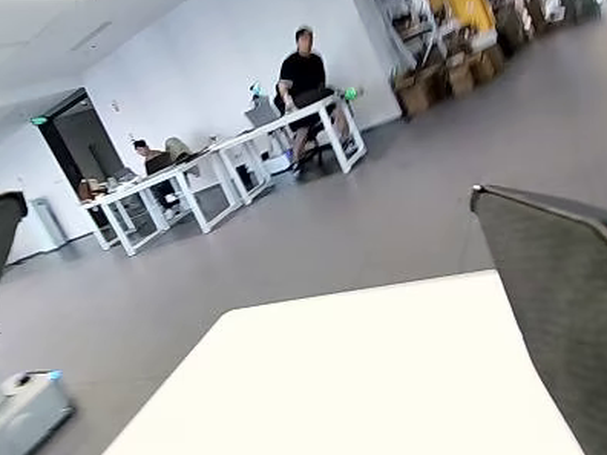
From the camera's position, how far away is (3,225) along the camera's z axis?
8.6cm

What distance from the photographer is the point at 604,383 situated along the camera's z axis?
0.065 meters

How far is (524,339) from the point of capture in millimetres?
87

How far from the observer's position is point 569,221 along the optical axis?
67mm

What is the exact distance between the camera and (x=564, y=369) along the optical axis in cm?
7.4

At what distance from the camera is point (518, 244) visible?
8.4 cm
